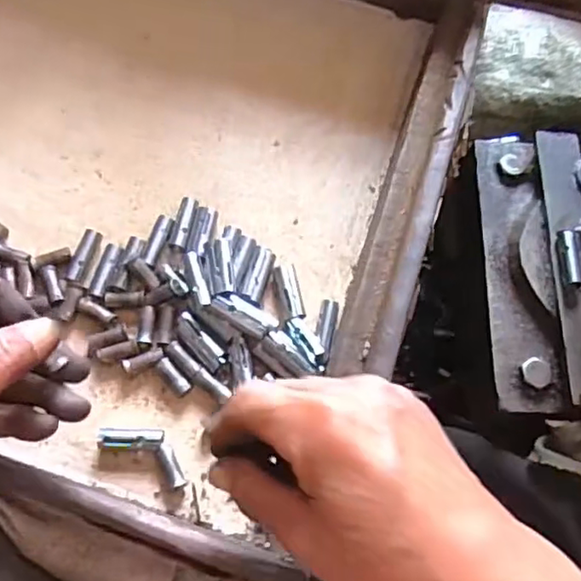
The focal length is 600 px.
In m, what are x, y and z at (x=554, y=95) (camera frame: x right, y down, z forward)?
(0.199, -0.147, 0.457)

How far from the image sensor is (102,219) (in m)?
0.410

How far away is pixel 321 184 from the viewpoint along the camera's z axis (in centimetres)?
42.8

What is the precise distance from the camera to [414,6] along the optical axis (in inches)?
18.85

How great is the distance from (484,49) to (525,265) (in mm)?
185

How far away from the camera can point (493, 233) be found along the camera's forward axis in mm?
423

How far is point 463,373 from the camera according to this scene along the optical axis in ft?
1.677

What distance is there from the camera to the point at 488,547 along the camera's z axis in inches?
7.76

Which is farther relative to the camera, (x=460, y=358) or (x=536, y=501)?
(x=460, y=358)

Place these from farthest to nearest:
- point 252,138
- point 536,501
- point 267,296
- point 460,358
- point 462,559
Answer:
point 460,358 > point 252,138 > point 267,296 > point 536,501 > point 462,559

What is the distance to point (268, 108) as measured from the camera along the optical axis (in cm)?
45.4

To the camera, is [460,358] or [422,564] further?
[460,358]

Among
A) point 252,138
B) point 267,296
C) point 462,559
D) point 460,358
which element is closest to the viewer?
point 462,559

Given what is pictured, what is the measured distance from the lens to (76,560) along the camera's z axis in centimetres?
34.2

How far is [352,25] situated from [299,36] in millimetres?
44

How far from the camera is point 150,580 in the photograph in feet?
1.115

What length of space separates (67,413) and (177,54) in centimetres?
31.6

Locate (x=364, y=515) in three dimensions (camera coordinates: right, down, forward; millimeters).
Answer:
(24, 74, 197)

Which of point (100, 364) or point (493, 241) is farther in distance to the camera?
point (493, 241)

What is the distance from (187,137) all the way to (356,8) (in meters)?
0.183

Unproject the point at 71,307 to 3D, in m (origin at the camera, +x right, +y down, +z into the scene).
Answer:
(-0.138, 0.010, 0.381)

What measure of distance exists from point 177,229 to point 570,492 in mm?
293

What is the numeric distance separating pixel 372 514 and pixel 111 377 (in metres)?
0.220
